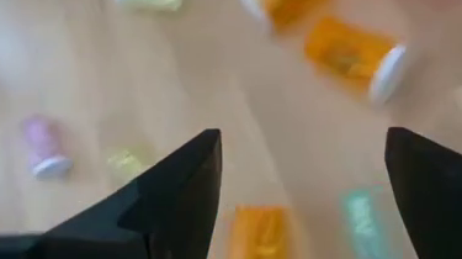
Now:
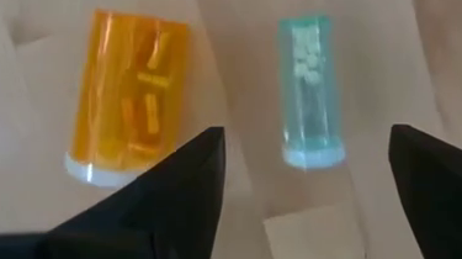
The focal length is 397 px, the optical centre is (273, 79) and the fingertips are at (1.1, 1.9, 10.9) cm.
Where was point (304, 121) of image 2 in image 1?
out of view
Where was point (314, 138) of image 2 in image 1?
out of view
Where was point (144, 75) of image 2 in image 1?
[261, 248]
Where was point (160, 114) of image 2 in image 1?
out of view
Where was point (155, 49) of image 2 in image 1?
[265, 229]
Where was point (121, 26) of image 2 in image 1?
[245, 217]
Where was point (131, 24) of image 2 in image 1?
[250, 214]
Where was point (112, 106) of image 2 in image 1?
out of view
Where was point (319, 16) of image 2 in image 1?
[365, 190]
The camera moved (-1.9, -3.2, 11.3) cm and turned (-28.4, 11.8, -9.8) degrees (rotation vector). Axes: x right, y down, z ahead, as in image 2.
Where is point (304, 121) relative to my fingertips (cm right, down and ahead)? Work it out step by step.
Match in image 1: out of view, so can't triangulate
Estimated depth ≈ 18.8 cm
Right of the camera = (x - centre x) · depth / focal length = (304 - 273) · 18.8 / 397 = 1.5 cm
Down from the camera = (y - centre y) · depth / focal length = (121 - 79) · 18.8 / 397 = 2.0 cm
From the fingertips = (right, down, depth) - fingertips = (1.5, 2.0, 18.8) - (1.1, 1.9, 10.9) = (0.4, 0.1, 7.9) cm
Between the fingers? no
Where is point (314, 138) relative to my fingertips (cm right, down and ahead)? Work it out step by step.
Match in image 1: out of view, so can't triangulate
Estimated depth ≈ 18.5 cm
Right of the camera = (x - centre x) · depth / focal length = (314 - 273) · 18.5 / 397 = 1.9 cm
Down from the camera = (y - centre y) · depth / focal length = (138 - 79) · 18.5 / 397 = 2.7 cm
From the fingertips = (right, down, depth) - fingertips = (1.9, 2.7, 18.5) - (1.1, 1.9, 10.9) = (0.8, 0.8, 7.6) cm
Between the fingers? no
